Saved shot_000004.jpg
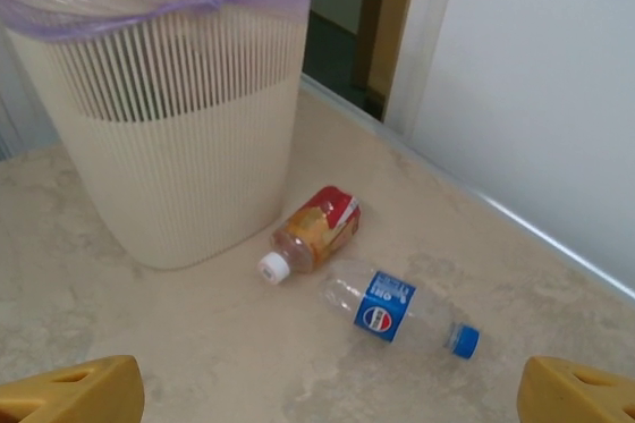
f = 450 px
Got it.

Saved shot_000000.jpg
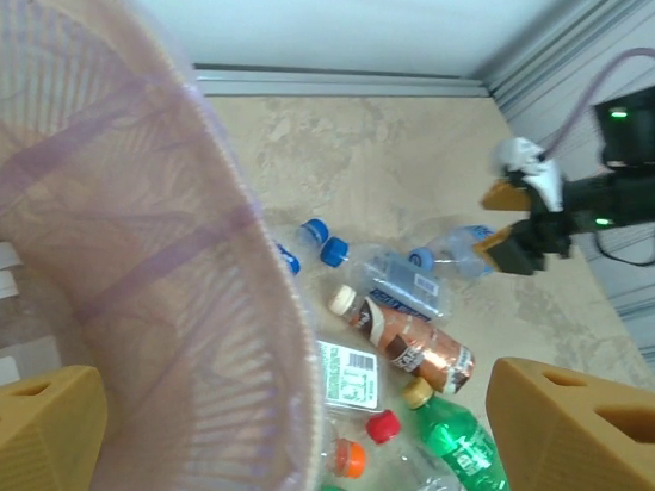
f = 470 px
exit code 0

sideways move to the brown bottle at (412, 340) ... 0.13 meters right
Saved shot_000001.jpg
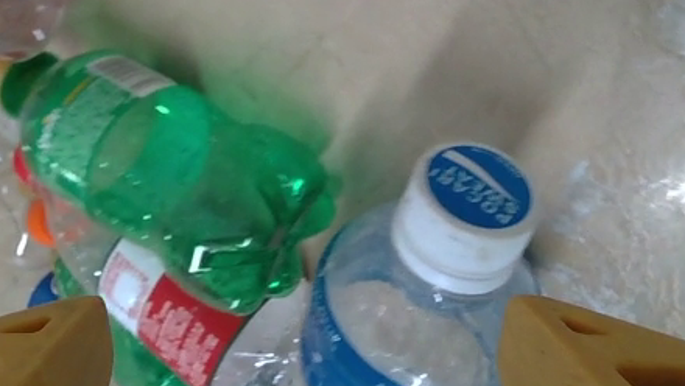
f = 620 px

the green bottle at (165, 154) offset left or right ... 0.05 meters left
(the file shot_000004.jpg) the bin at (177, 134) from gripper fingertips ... 0.29 meters
